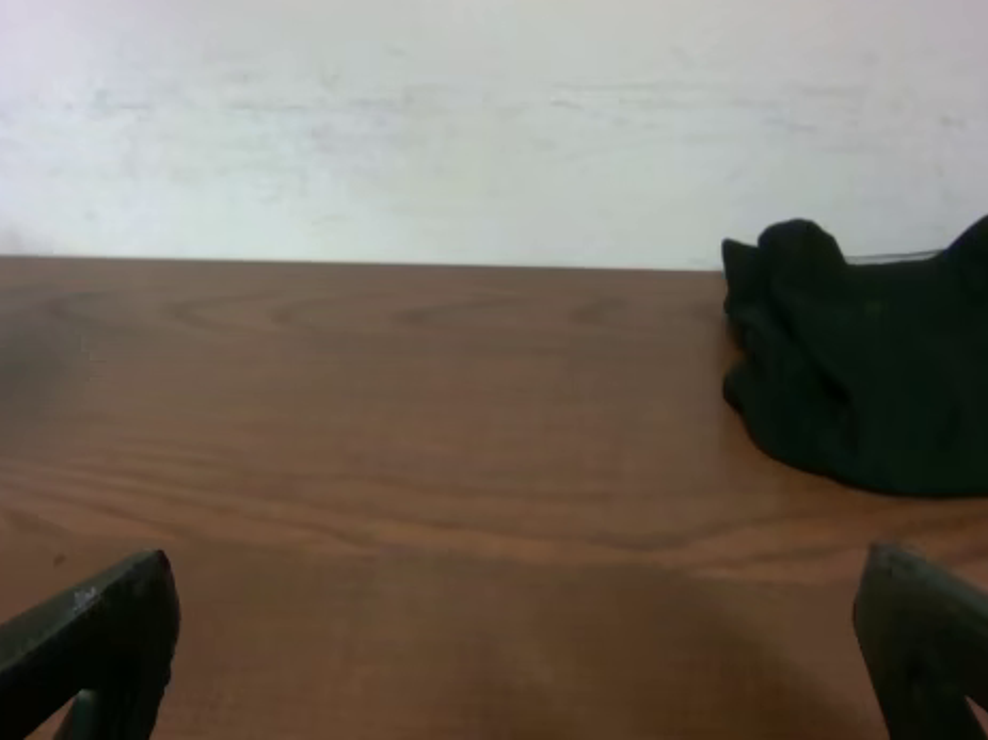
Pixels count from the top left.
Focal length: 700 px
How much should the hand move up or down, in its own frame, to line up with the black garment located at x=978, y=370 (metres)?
0.101 down
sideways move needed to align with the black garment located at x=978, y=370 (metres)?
0.267 right
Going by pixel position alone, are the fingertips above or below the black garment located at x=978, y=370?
below
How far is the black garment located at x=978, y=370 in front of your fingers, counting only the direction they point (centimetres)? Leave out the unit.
28.4
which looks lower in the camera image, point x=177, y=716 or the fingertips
point x=177, y=716
